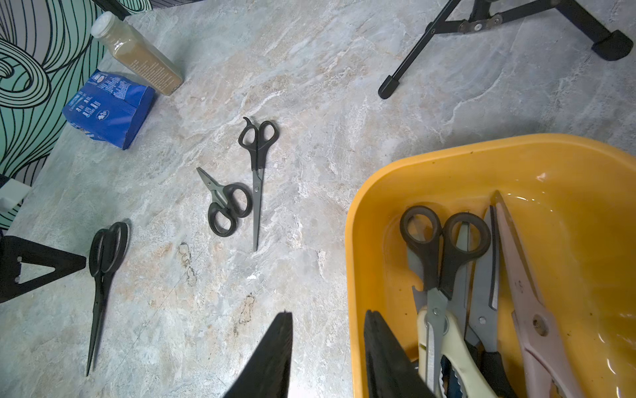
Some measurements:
camera depth of the spot at (219,142):
12.1in.
lens-to-spot at (551,216) distance:
6.4in.
distant one of the spot at (145,114), the spot at (528,275):
The spot at (145,114).
